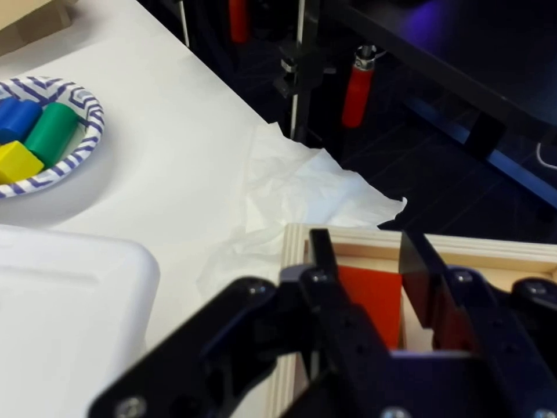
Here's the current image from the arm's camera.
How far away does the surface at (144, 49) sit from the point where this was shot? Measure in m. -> 0.52 meters.
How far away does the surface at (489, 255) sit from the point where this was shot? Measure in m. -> 0.20 meters.
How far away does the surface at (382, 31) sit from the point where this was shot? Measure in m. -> 0.30 meters.
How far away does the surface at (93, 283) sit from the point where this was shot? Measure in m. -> 0.20 meters.
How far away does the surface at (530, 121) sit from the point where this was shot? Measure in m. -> 0.25 meters.
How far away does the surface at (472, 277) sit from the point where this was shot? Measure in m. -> 0.13 meters.
